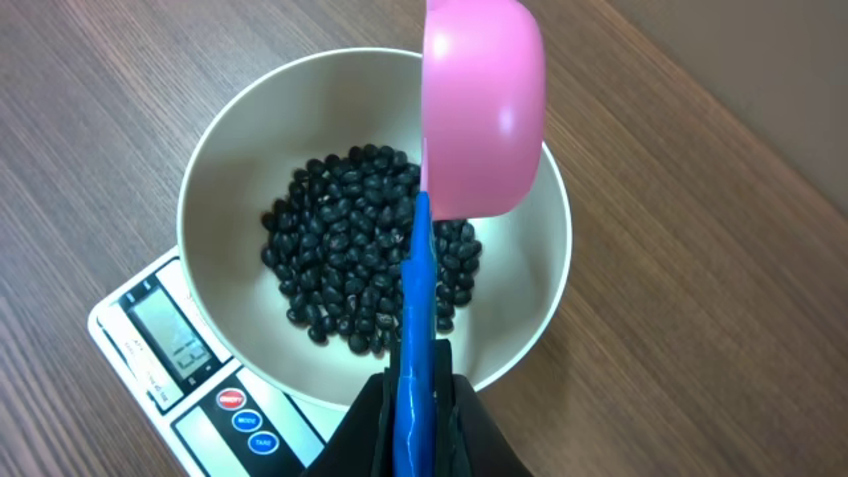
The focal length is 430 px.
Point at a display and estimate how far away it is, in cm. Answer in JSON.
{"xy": [163, 322], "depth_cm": 23.5}
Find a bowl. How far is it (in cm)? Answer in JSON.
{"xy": [337, 101], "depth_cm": 22.7}
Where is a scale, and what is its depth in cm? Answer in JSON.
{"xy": [240, 429], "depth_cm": 22.3}
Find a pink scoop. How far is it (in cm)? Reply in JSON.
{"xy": [484, 54], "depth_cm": 11.7}
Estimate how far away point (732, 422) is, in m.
0.280
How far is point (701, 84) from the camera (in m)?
0.373
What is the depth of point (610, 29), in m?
0.380
